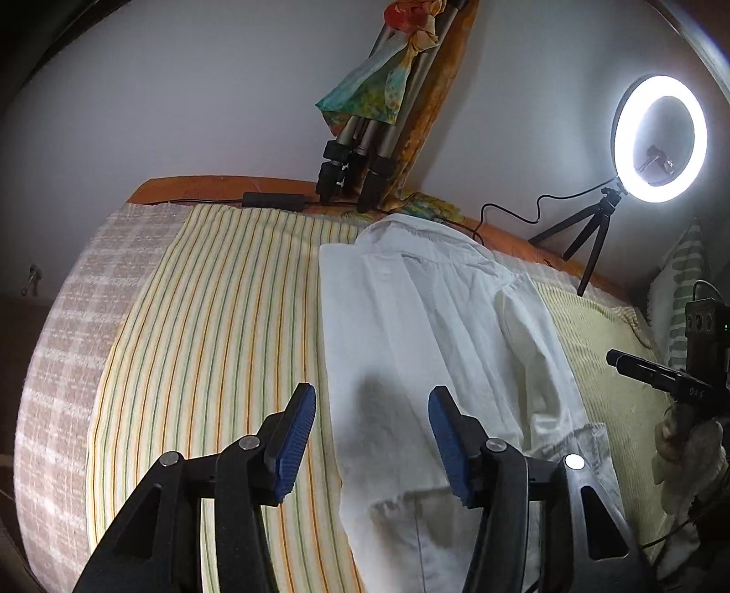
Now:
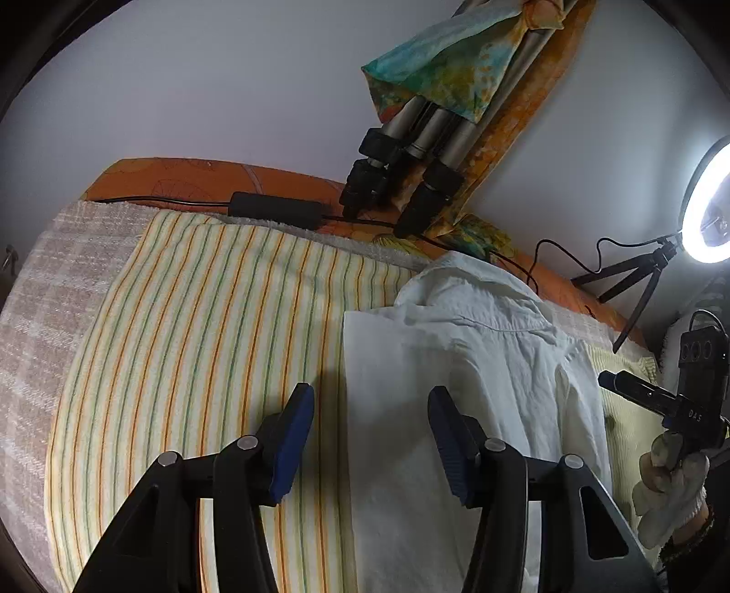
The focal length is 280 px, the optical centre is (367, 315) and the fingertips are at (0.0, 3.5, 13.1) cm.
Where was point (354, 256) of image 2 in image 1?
[326, 221]
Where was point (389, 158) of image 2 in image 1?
[343, 158]
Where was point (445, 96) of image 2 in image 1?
[371, 111]
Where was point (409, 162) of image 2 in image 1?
[360, 160]
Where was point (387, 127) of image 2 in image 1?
[338, 138]
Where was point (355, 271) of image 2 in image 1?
[327, 229]
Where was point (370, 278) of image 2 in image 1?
[337, 233]
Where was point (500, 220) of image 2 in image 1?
[443, 193]
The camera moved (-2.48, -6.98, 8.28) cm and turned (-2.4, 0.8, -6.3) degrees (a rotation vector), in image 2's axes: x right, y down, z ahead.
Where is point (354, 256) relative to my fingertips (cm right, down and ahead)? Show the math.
In image 1: (326, 221)
Lens distortion: too large to triangulate
Estimated depth: about 17.5 cm
Right of the camera = (x - centre x) * depth / focal length = (354 - 367) * 17.5 / 280 = -0.8 cm
Down from the camera = (y - centre y) * depth / focal length = (256 - 315) * 17.5 / 280 = -3.7 cm
Offset = (right, down, depth) - fingertips = (-0.8, -3.7, 17.5) - (0.0, 3.5, 13.1) = (-0.8, -7.2, 4.4) cm
Between the fingers? no
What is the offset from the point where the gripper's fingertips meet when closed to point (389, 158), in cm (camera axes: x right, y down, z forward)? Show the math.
In image 1: (343, 158)
Lens distortion: too large to triangulate
Estimated depth: about 17.2 cm
Right of the camera: about 1.5 cm
Down from the camera: about -10.9 cm
Offset = (right, down, depth) - fingertips = (1.5, -10.9, 17.2) - (0.0, 3.5, 13.1) = (1.5, -14.4, 4.1) cm
Between the fingers? no
